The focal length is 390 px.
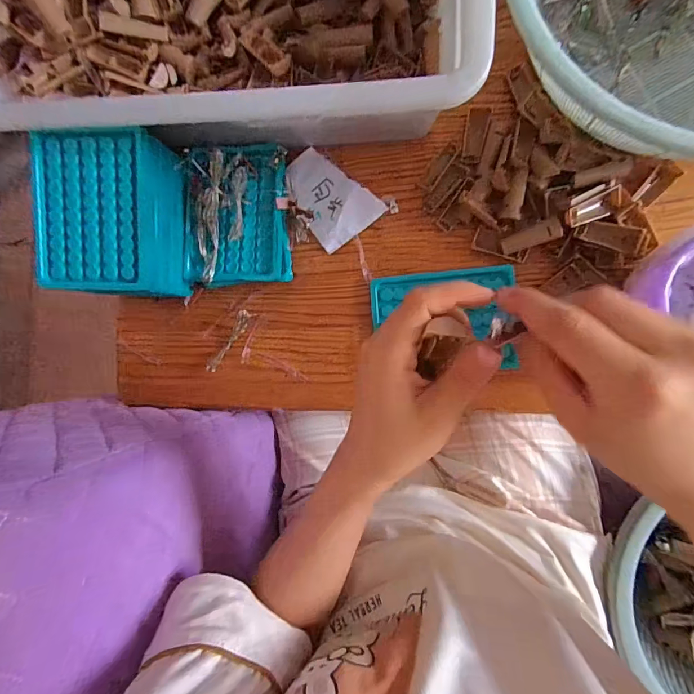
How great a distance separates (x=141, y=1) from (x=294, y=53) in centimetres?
12.9

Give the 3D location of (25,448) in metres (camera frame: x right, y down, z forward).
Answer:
(-0.210, 0.066, 0.255)

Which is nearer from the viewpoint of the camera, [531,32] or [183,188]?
[531,32]

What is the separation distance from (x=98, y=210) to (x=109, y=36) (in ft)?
0.451

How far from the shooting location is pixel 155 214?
337 mm

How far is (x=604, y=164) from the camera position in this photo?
0.331 m

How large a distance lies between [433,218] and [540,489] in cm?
27.5

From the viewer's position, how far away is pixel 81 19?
0.306m

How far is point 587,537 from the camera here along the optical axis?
347 mm

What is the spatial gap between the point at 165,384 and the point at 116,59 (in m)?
0.288

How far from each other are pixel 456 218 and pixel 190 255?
25.8 centimetres

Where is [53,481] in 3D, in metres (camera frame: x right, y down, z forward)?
(-0.169, 0.077, 0.225)

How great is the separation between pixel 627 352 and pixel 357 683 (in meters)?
0.228

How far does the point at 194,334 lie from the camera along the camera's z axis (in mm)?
402

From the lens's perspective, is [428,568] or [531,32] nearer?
[531,32]

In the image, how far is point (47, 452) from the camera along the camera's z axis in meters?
0.253

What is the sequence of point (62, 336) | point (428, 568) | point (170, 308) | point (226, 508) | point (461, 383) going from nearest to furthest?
1. point (461, 383)
2. point (428, 568)
3. point (226, 508)
4. point (170, 308)
5. point (62, 336)

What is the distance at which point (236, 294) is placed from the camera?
1.307ft

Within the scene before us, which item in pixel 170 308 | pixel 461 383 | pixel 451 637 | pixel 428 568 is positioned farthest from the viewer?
pixel 170 308

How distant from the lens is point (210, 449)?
13.28 inches

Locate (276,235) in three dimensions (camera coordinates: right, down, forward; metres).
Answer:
(-0.068, -0.107, 0.376)

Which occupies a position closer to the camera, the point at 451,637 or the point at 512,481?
the point at 451,637

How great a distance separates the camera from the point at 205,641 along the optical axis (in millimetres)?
248
